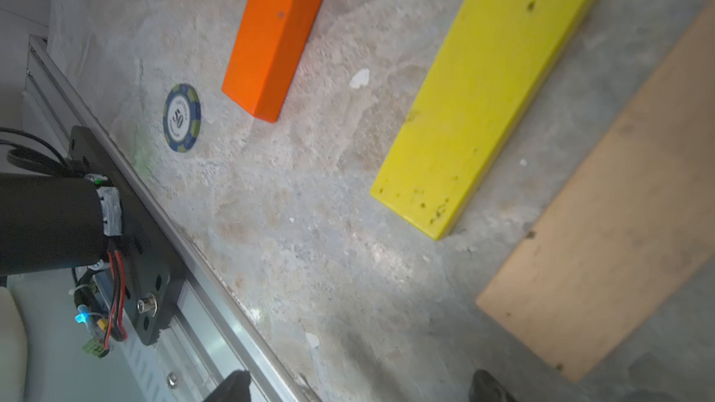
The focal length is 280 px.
how far till the fingertips are even with the yellow block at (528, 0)
Reply in plain English.
Answer: The yellow block is 2.7 centimetres ahead.
Tell me the horizontal and vertical moves to align the end effector with the yellow block. Reply in plain English.
Answer: I'd say 4.4 centimetres to the right and 10.4 centimetres up.
